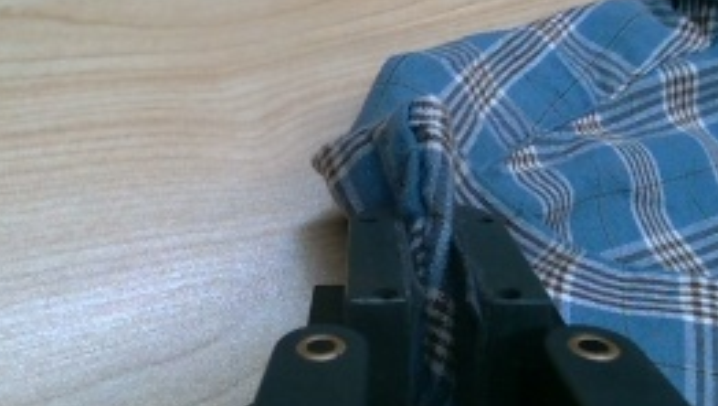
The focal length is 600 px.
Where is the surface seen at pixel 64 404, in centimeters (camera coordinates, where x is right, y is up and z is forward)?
(-5.5, -3.7, 10.9)

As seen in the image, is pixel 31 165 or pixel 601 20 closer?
pixel 31 165

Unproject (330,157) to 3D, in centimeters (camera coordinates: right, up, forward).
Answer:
(-0.6, 0.9, 11.7)

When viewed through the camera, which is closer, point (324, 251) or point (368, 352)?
point (368, 352)

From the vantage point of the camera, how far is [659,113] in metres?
0.173

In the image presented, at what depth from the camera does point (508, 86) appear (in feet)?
0.509

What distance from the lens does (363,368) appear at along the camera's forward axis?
0.221ft

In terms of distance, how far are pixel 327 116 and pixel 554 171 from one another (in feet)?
0.192

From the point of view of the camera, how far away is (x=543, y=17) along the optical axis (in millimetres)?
188

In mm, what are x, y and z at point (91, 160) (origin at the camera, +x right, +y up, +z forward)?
(-60, 10, 135)

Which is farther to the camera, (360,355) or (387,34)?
(387,34)

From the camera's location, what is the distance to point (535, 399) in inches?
2.89

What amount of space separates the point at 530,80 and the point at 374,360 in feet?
0.357

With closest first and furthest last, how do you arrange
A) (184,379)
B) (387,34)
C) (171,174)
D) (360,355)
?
(360,355) → (184,379) → (171,174) → (387,34)

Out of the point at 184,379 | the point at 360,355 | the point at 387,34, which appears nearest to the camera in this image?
the point at 360,355

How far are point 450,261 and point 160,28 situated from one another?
0.353 feet

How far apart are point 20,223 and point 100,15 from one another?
6.2 cm

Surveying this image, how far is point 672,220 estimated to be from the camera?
5.87 inches

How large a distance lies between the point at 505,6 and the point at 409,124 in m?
0.102

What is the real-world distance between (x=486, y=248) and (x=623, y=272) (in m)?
0.055

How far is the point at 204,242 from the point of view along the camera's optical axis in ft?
0.427

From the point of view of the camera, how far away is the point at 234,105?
0.150 meters

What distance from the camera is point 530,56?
0.163m
